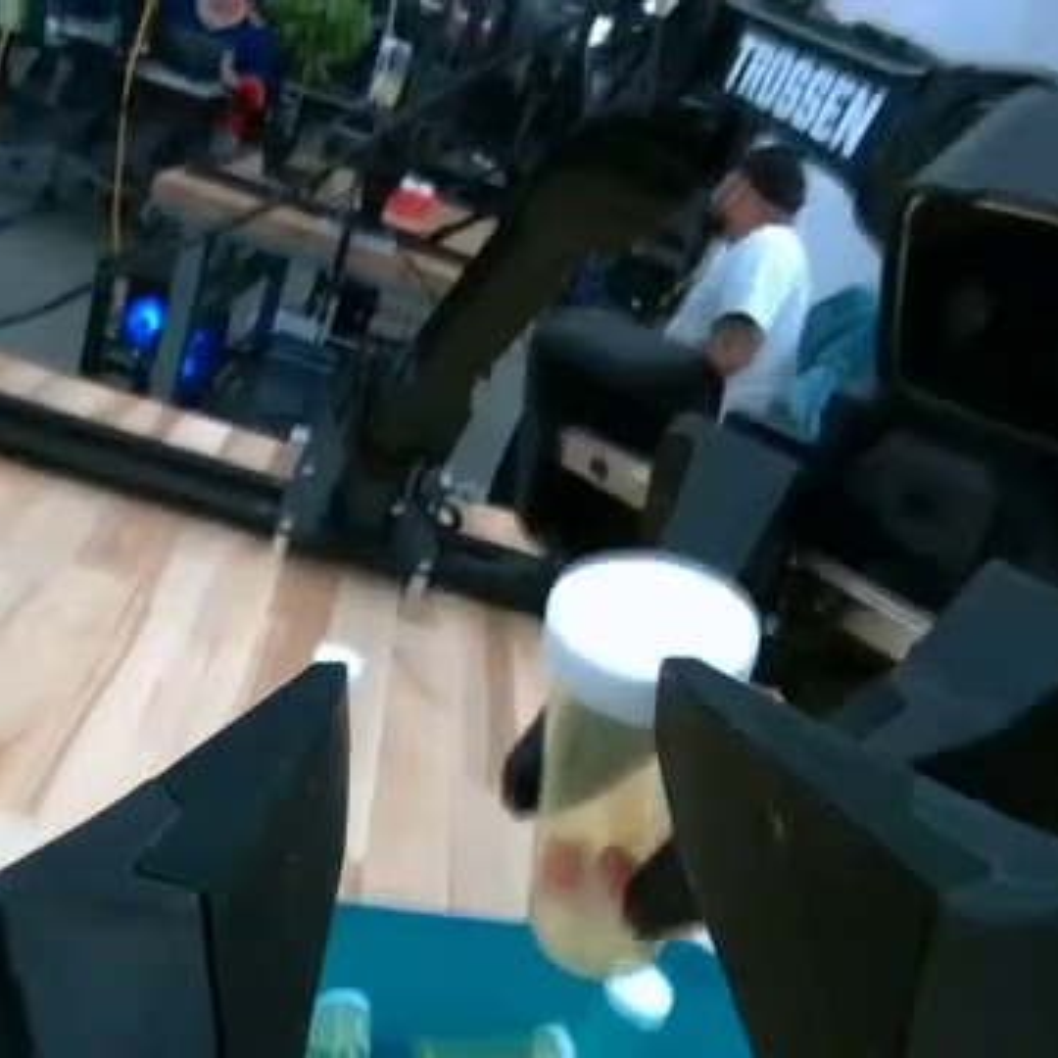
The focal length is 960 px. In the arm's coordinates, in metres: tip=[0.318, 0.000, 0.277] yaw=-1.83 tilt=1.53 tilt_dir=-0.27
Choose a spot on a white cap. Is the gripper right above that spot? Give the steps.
White cap: at (645, 606)
Spot straight below the gripper: below the image
Offset right in the image ≈ 0.019 m
Offset up in the image ≈ 0.024 m
Image right, in the arm's axes = (cos(yaw), sin(yaw)) = (cos(-1.83), sin(-1.83)) = (-0.256, -0.967)
Image up, in the arm's axes = (-sin(yaw), cos(yaw)) = (0.967, -0.256)
Move = offset right * image right + offset up * image up = 0.019 * (-0.256, -0.967) + 0.024 * (0.967, -0.256) = (0.018, -0.025) m
Goal = tip + move = (0.318, 0.000) + (0.018, -0.025) = (0.336, -0.025) m
Distance to move = sqrt(0.018^2 + (-0.025)^2) = 0.031 m
Lined up (within 0.02 m)? 0.031 >= 0.02, so no
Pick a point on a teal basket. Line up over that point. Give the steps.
Teal basket: at (456, 980)
Spot straight below the gripper: below the image
Offset right in the image ≈ 0.078 m
Offset up in the image ≈ 0.193 m
Image right, in the arm's axes = (cos(yaw), sin(yaw)) = (cos(-1.83), sin(-1.83)) = (-0.256, -0.967)
Image up, in the arm's axes = (-sin(yaw), cos(yaw)) = (0.967, -0.256)
Move = offset right * image right + offset up * image up = 0.078 * (-0.256, -0.967) + 0.193 * (0.967, -0.256) = (0.167, -0.125) m
Goal = tip + move = (0.318, 0.000) + (0.167, -0.125) = (0.485, -0.125) m
Distance to move = sqrt(0.167^2 + (-0.125)^2) = 0.209 m
Lined up to begin with (within 0.02 m)? 0.209 >= 0.02, so no
